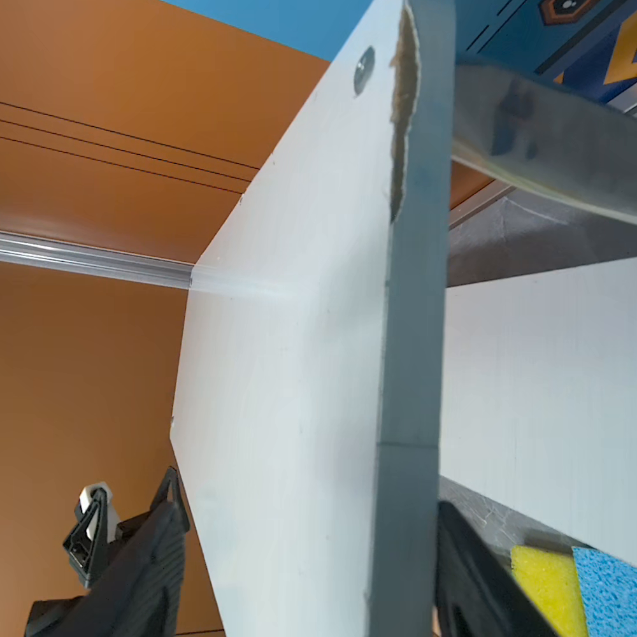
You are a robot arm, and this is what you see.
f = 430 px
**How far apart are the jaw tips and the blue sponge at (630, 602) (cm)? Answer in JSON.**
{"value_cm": 38.8}

